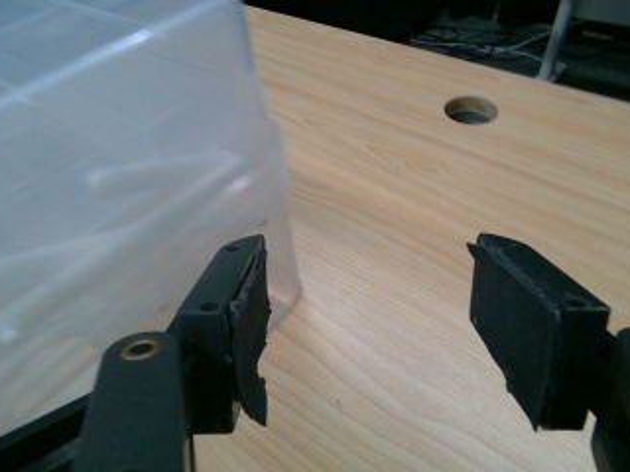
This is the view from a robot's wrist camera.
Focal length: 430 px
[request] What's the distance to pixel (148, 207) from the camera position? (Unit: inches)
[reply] 6.2 inches
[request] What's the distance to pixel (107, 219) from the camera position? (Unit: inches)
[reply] 5.8 inches
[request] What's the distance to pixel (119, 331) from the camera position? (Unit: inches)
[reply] 6.4 inches
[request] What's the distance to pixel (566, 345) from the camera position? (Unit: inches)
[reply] 2.6 inches
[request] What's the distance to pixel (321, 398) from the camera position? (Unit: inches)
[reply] 9.1 inches
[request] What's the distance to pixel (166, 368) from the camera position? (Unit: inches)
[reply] 2.4 inches
